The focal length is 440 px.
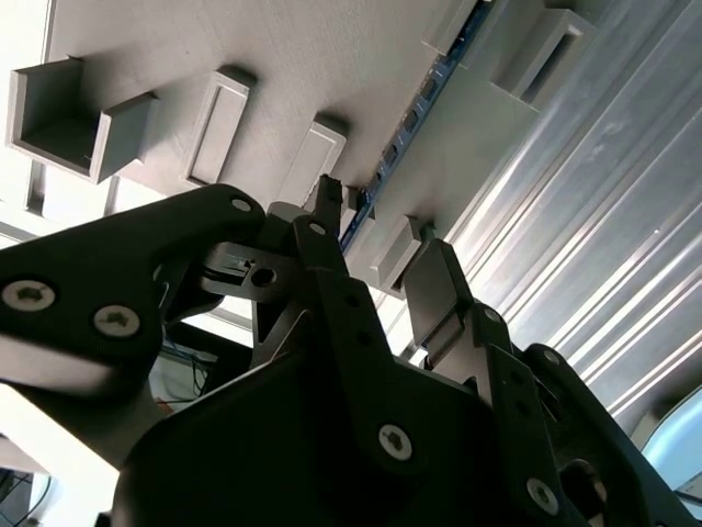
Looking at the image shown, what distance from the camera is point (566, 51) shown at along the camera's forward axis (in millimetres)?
166

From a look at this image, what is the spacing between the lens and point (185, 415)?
0.208ft

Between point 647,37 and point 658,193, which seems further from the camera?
point 658,193

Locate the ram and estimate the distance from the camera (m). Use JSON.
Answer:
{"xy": [410, 114], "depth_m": 0.194}

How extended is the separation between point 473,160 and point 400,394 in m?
0.164

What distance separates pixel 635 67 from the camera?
19.4cm

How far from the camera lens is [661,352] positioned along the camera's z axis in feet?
0.918

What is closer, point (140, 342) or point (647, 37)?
point (140, 342)

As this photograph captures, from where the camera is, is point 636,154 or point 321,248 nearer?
point 321,248

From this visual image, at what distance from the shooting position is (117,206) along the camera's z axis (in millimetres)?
238

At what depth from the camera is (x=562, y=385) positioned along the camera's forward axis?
0.112 metres

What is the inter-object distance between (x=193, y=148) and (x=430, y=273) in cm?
12.4

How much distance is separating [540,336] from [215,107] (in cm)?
23.1

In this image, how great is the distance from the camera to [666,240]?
0.783 feet

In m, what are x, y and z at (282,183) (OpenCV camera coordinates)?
(-0.033, -0.038, 0.215)

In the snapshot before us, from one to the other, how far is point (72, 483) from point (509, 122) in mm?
205

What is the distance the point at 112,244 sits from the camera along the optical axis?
7.9 centimetres

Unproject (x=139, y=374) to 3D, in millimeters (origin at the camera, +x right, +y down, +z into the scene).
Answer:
(-32, 17, 66)
